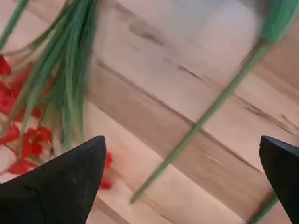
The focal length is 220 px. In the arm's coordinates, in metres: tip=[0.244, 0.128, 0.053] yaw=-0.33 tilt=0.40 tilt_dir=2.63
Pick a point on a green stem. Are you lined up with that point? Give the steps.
Green stem: at (201, 123)
Spot straight below the gripper: (211, 109)
Gap right in the picture ≈ -0.007 m
Gap up in the picture ≈ -0.012 m
Picture right, in the arm's axes = (cos(yaw), sin(yaw)) = (cos(-0.33), sin(-0.33)) = (0.946, -0.324)
Picture up, in the arm's axes = (-sin(yaw), cos(yaw)) = (0.324, 0.946)
Move = gap right × picture right + gap up × picture up = -0.007 × (0.946, -0.324) + (-0.012) × (0.324, 0.946) = (-0.011, -0.009) m
Goal = tip + move = (0.244, 0.128) + (-0.011, -0.009) = (0.233, 0.119) m
Distance to move = √((-0.011)² + (-0.009)²) = 0.014 m
Lined up (within 0.02 m)? 0.014 < 0.02, so yes
